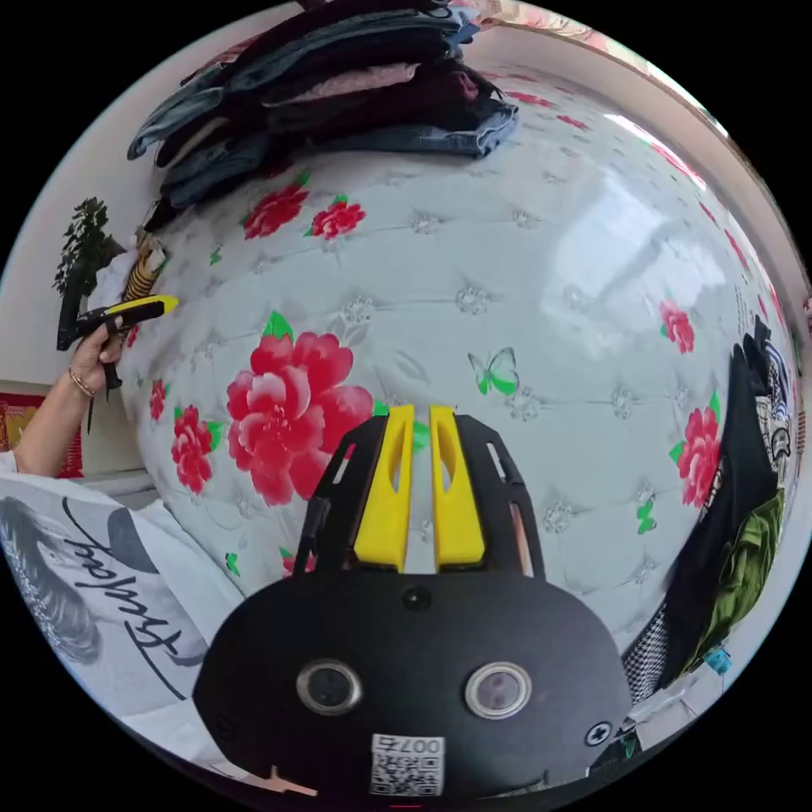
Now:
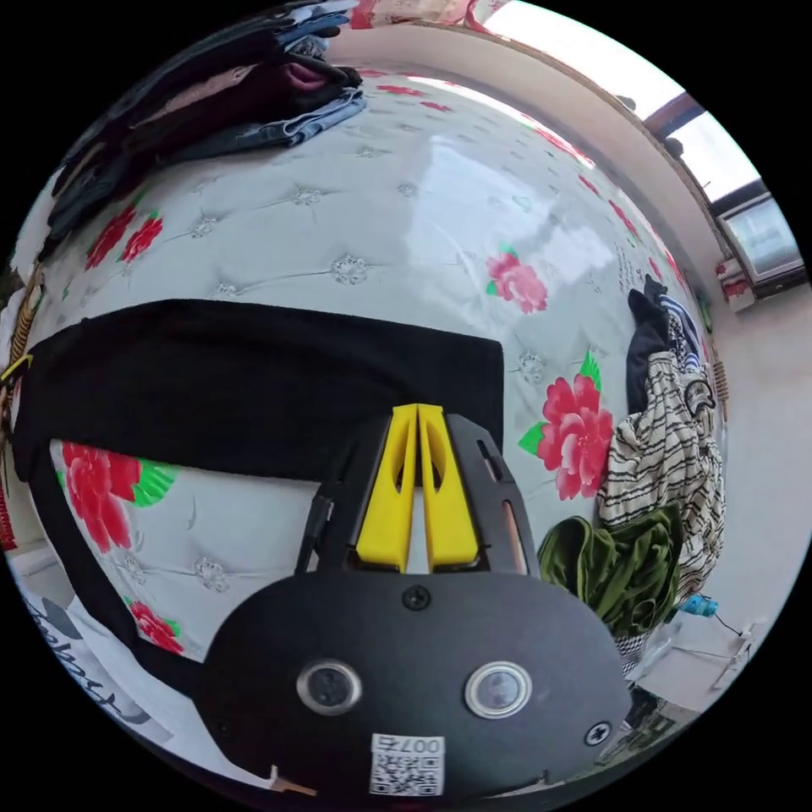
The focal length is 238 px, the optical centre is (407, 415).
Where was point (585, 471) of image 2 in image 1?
[699, 485]
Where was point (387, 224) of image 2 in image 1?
[595, 262]
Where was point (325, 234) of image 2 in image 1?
[554, 261]
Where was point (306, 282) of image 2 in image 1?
[550, 303]
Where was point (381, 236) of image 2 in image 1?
[593, 272]
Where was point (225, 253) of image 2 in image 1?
[467, 256]
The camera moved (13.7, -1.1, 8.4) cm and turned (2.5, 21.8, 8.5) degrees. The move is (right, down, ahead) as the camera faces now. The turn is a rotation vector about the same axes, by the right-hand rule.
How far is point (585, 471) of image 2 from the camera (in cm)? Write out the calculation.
Same point in image 1: (699, 485)
Lens distortion: too large to triangulate
Depth ≈ 23.7 cm
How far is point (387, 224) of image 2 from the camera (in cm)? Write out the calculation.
Same point in image 1: (595, 262)
Lens distortion: too large to triangulate
Depth ≈ 20.6 cm
